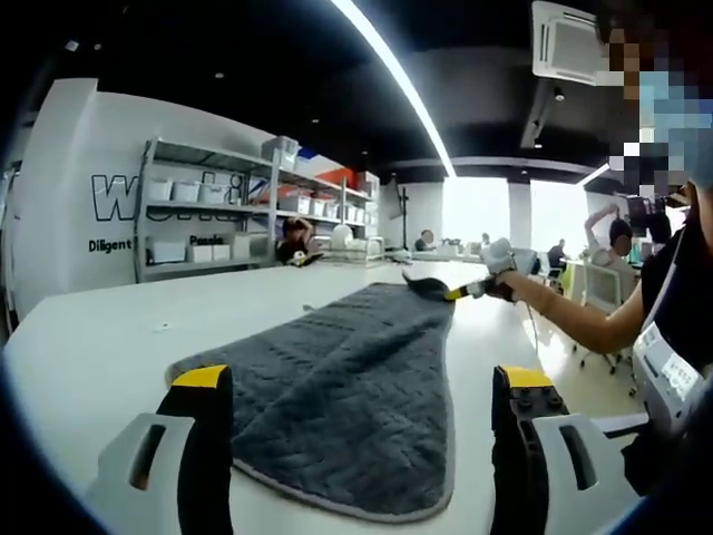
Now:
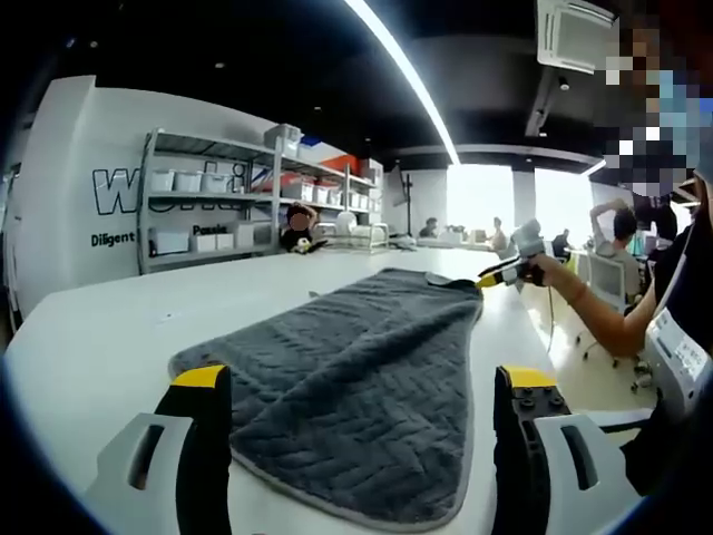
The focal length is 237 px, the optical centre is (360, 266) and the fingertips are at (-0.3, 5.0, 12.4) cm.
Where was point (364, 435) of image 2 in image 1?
[353, 436]
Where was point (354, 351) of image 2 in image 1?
[336, 360]
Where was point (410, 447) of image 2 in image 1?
[397, 445]
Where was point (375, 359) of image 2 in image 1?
[356, 367]
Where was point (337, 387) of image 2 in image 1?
[323, 392]
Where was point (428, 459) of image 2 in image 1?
[415, 455]
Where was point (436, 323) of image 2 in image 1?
[410, 333]
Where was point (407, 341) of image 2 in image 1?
[385, 350]
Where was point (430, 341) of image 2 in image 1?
[407, 349]
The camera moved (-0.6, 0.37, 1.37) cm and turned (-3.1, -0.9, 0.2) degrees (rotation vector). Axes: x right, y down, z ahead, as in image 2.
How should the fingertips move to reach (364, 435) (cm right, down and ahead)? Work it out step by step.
Same point in image 1: (353, 436)
Lens distortion: too large to triangulate
Depth by eye: about 14.5 cm
Right of the camera: about 0.3 cm
Down from the camera: about 12.7 cm
From the fingertips = (right, down, depth) - fingertips = (0.3, 12.7, 14.5) - (-0.3, 5.0, 12.4) = (0.6, 7.7, 2.1) cm
Is that point where the fingertips would close? no
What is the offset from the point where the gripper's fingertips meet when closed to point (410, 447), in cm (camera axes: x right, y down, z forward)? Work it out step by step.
Same point in image 1: (397, 445)
Lens distortion: too large to triangulate
Depth by eye: about 13.0 cm
Right of the camera: about 3.6 cm
Down from the camera: about 13.0 cm
From the fingertips = (right, down, depth) - fingertips = (3.6, 13.0, 13.0) - (-0.3, 5.0, 12.4) = (3.9, 8.0, 0.6) cm
Is that point where the fingertips would close? no
